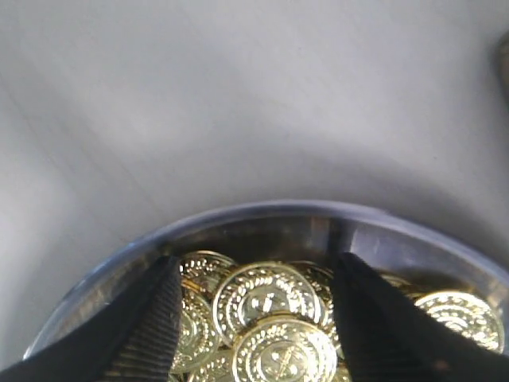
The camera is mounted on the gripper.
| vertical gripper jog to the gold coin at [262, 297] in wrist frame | down: 0.4 cm |
